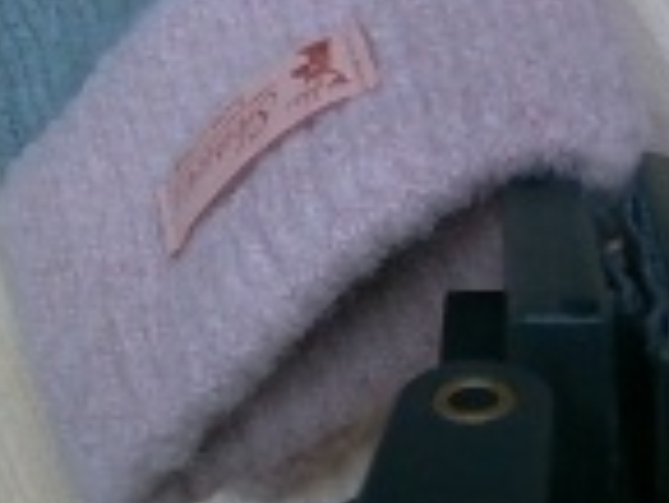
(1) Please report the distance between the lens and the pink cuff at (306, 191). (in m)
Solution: 0.108 meters
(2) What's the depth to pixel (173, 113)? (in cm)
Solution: 14.7 centimeters
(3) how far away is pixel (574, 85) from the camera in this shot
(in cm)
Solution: 10.9 centimeters
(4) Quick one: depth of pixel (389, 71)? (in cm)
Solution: 11.9 centimeters
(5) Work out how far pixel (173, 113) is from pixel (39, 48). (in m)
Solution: 0.033 meters
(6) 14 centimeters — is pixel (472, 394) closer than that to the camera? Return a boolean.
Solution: true
